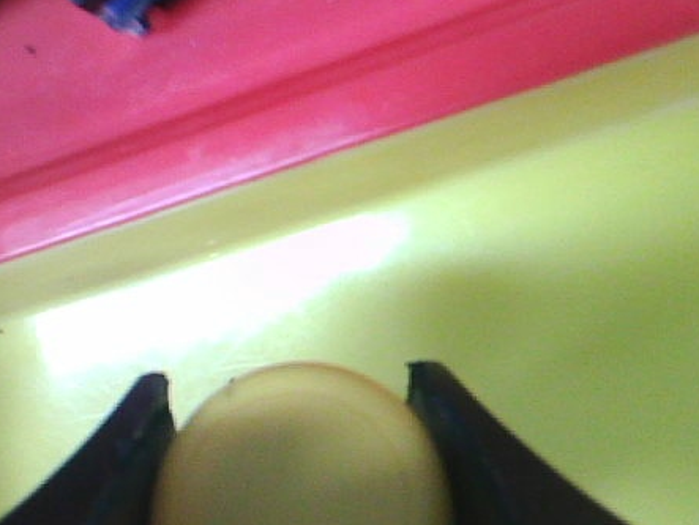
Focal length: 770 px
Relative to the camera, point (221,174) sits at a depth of 16.2cm.
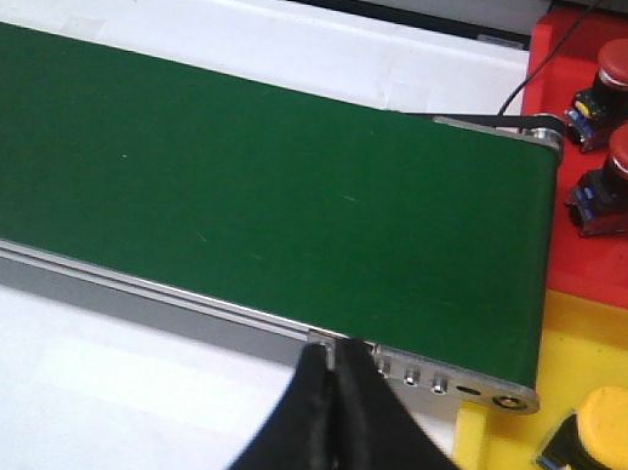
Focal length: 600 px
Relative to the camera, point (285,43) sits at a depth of 49.7cm.
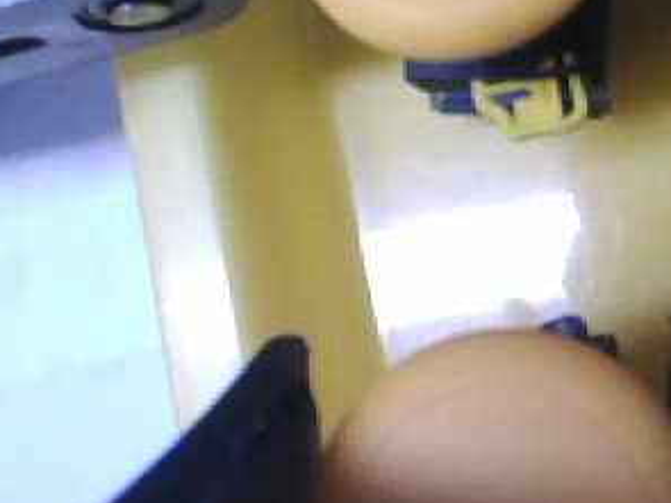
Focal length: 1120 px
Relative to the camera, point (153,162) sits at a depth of 17.7cm.
